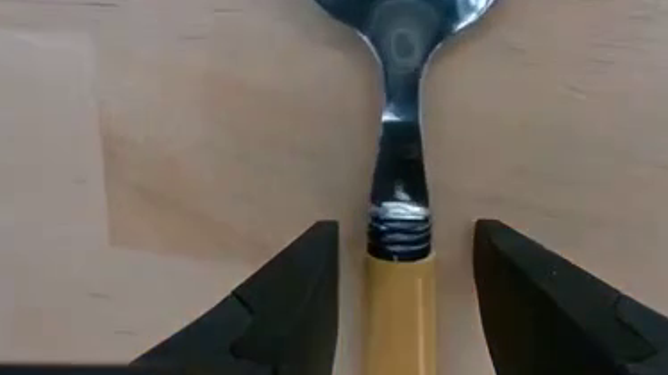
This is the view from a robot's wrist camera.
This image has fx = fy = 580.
Input: Tell me the distance from the viewpoint to the spoon at pixel (402, 34). Give it in inches. Just the number.
Output: 4
